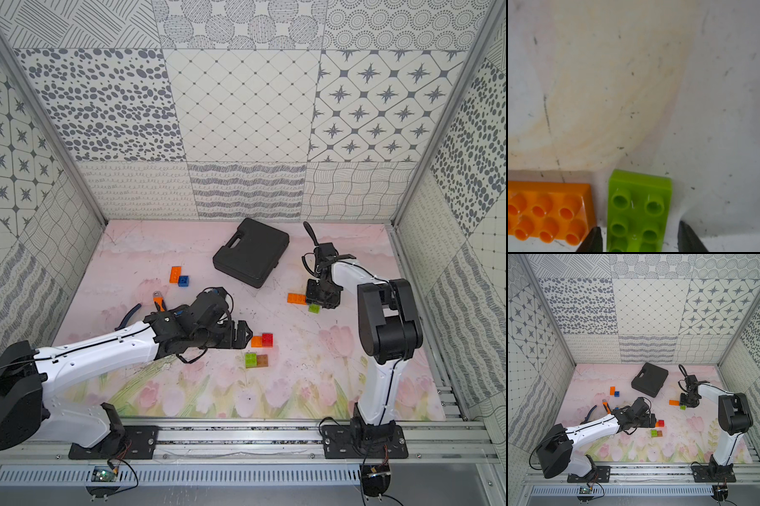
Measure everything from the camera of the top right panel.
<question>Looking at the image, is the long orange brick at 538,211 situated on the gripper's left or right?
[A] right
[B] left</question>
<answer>[B] left</answer>
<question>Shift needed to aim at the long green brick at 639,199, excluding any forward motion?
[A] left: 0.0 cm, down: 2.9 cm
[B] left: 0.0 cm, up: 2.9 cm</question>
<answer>[B] left: 0.0 cm, up: 2.9 cm</answer>
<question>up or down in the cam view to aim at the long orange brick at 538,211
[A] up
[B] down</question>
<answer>[A] up</answer>
